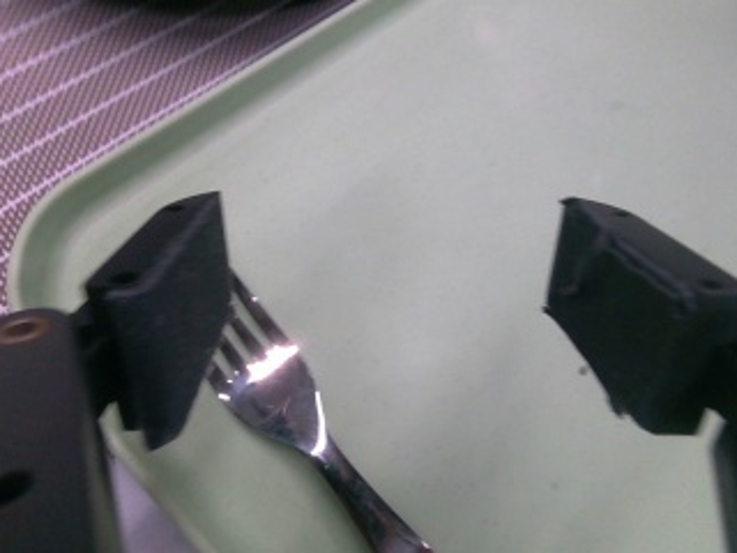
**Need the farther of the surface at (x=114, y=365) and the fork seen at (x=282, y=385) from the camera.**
The more distant is the fork seen at (x=282, y=385).

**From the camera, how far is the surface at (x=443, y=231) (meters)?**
Depth: 0.17 m.

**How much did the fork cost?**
The photo can't tell me that.

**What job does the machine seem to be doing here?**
Possibly picking up or placing cutlery.

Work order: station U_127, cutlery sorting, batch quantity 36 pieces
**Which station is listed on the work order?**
U_127

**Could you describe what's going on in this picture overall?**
Two dark gripper fingers reach in from the left and right over a pale green tray with a raised rim. A shiny metal fork lies on the tray toward the lower left. A purplish woven surface with light stripes shows in the upper left corner.

